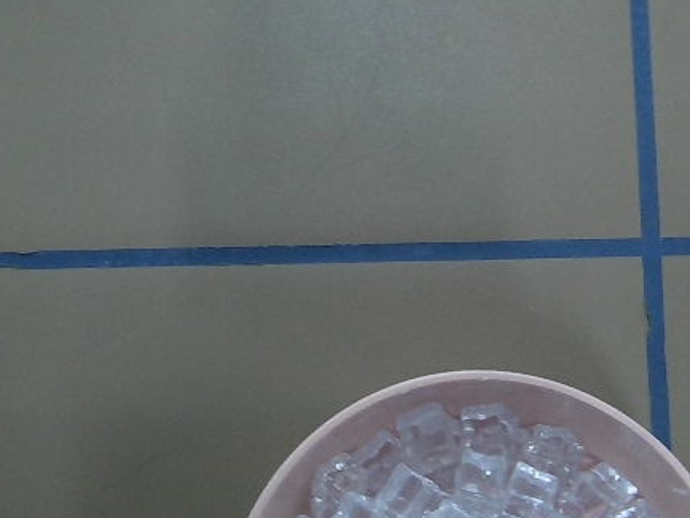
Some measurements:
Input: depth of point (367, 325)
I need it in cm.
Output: 38.9 centimeters
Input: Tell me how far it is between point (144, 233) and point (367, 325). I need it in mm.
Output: 130 millimeters
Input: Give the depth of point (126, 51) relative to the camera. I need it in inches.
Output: 16.4 inches
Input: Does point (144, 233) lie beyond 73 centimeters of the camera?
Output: No
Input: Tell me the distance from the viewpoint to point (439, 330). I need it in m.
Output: 0.387 meters
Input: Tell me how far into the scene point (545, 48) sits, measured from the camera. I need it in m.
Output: 0.408 meters
